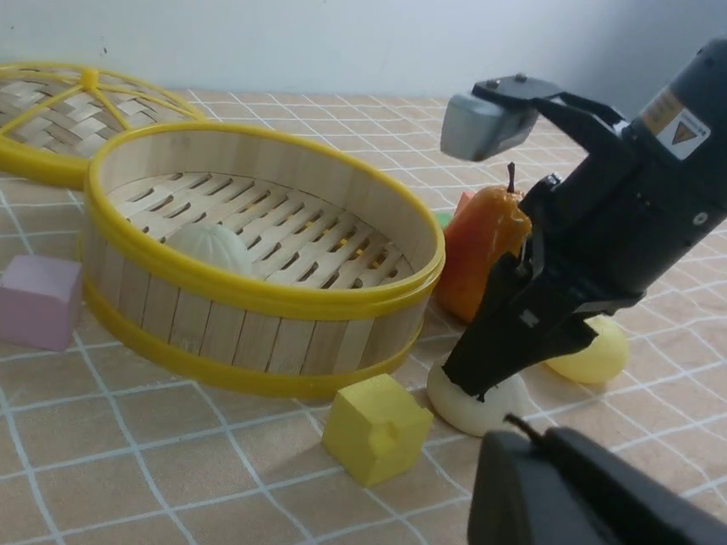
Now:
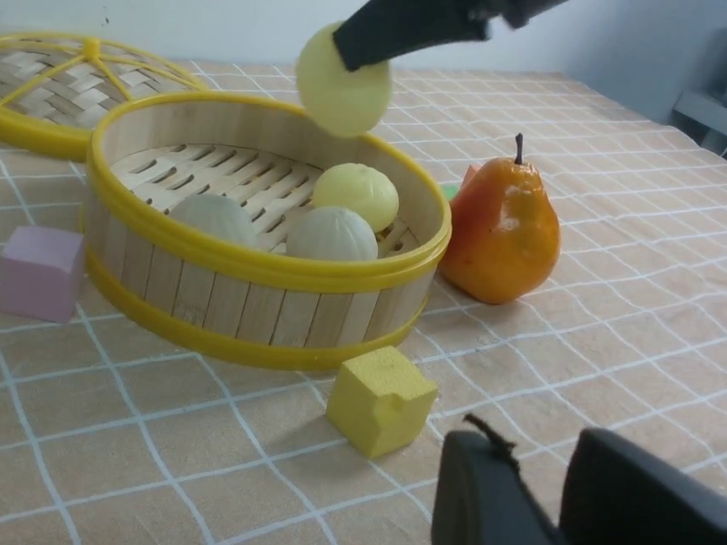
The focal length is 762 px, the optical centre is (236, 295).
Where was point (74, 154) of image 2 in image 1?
[72, 182]
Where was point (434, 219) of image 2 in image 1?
[427, 246]
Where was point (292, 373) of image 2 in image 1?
[288, 401]
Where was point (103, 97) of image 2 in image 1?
[101, 126]
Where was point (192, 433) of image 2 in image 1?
[188, 462]
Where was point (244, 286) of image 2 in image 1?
[240, 313]
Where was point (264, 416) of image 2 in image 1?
[260, 445]
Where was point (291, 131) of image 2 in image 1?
[286, 159]
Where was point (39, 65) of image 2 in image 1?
[38, 95]
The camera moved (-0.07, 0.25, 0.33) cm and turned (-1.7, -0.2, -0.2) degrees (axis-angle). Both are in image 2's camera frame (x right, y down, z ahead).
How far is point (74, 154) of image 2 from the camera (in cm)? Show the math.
Match in image 1: (72, 182)
Lens distortion: small
With the camera's turn undone = (72, 182) rotated by (1.7, 0.2, 0.2) degrees = (74, 158)
Parallax in y = 158 - 154 = 4 px, too small to triangulate
Estimated depth ≈ 54.6 cm
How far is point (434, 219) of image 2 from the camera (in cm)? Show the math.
Match in image 1: (427, 246)
Lens distortion: small
With the camera's turn undone = (427, 246) rotated by (1.7, 0.2, 0.2) degrees = (430, 224)
Parallax in y = 224 - 219 = 5 px, too small to triangulate
Estimated depth ≈ 45.7 cm
